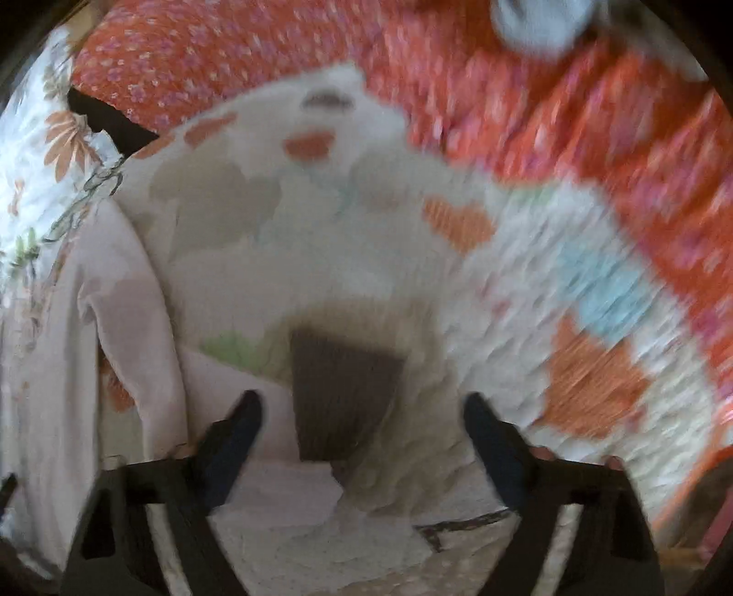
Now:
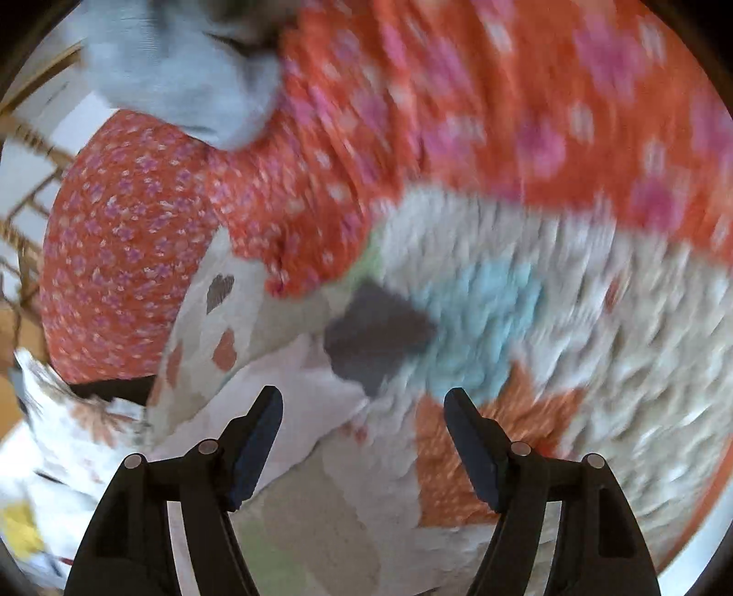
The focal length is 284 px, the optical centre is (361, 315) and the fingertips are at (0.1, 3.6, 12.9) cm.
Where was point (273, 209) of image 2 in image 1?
[462, 94]
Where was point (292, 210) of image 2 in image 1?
[486, 110]
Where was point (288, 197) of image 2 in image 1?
[488, 100]
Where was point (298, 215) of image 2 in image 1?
[490, 118]
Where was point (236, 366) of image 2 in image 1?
[322, 165]
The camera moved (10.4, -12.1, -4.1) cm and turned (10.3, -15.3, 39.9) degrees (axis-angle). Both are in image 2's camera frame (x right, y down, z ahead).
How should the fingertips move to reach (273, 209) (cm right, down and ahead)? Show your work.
In image 1: (462, 94)
Lens distortion: too large to triangulate
Depth ~ 30.3 cm
Right of the camera ~ -10.3 cm
Down from the camera ~ -12.4 cm
From the fingertips = (right, down, depth) - fingertips = (-10.3, -12.4, 30.3) - (0.1, 3.6, 12.9) = (-10.4, -16.0, 17.4) cm
Is that point where the fingertips would close? no
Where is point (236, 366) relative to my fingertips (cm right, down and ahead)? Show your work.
In image 1: (322, 165)
Lens distortion: too large to triangulate
Depth ~ 29.9 cm
Right of the camera ~ -14.4 cm
Down from the camera ~ 5.8 cm
From the fingertips = (right, down, depth) - fingertips = (-14.4, 5.8, 29.9) - (0.1, 3.6, 12.9) = (-14.5, 2.2, 17.0) cm
Is that point where the fingertips would close? no
